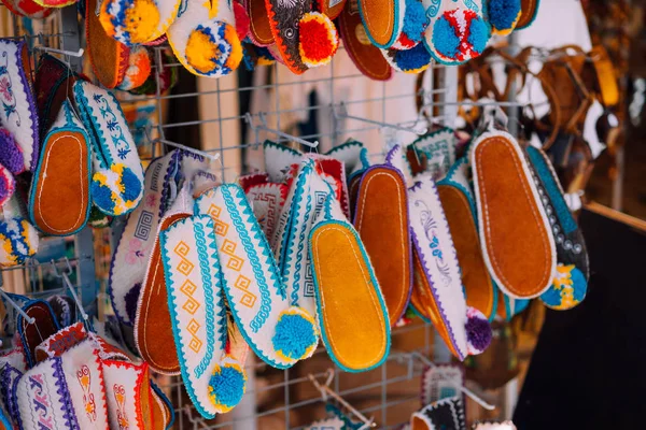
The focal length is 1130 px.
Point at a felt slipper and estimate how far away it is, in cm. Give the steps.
Position in the image: (200, 316)
Opposite edges: (183, 219), (218, 413)
Size in the image = √((218 − 183)² + (413 − 219)²) = 197 px
Physical size ≈ 23.9 cm
Distance from the camera = focal length × physical size / size in the image = 1130 × 23.9 / 197 = 137.1 cm
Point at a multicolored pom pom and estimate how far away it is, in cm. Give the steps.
Position in the image: (295, 334)
Opposite edges: (293, 361), (297, 306)
Size in the image = √((297 − 293)² + (361 − 306)²) = 55 px
Physical size ≈ 6.7 cm
Distance from the camera = focal length × physical size / size in the image = 1130 × 6.7 / 55 = 137.7 cm
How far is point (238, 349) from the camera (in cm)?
143.1
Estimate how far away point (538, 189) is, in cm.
162.1
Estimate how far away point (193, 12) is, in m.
1.291
